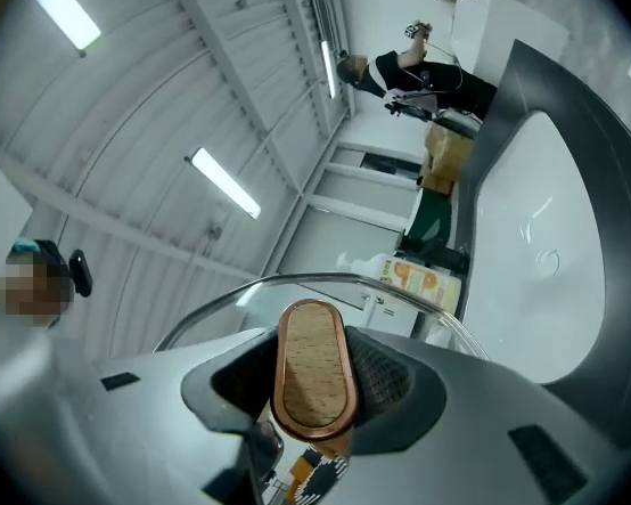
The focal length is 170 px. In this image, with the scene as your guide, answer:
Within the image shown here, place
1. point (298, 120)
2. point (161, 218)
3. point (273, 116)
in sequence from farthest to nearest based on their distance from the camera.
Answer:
1. point (298, 120)
2. point (273, 116)
3. point (161, 218)

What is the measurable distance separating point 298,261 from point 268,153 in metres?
2.042

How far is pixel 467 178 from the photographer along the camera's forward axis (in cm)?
43.4

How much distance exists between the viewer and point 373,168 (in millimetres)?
3722

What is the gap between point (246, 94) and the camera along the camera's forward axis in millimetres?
1516

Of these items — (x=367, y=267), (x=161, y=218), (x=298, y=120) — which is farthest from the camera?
(x=298, y=120)

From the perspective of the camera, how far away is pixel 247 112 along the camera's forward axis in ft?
5.895

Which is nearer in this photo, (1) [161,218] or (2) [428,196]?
(1) [161,218]

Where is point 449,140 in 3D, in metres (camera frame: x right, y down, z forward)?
(1.726, -1.417, 1.628)

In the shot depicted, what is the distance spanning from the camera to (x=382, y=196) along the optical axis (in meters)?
3.360

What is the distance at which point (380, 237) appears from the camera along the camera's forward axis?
3138mm

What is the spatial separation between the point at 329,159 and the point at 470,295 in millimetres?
4263

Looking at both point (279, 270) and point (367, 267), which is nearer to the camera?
point (367, 267)

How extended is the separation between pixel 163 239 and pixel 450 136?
366.7 cm

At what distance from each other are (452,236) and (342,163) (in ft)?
9.880

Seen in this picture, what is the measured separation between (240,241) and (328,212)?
186.5cm

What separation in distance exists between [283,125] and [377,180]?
2224 mm

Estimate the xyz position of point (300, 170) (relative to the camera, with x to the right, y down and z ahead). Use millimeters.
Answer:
(-334, -1775, 3488)

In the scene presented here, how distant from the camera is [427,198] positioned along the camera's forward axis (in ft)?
7.668

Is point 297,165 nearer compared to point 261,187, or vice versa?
point 261,187

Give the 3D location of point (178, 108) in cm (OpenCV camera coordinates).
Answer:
(-135.4, -139.5, 109.3)

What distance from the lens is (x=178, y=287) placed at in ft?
5.995

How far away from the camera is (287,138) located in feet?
9.015
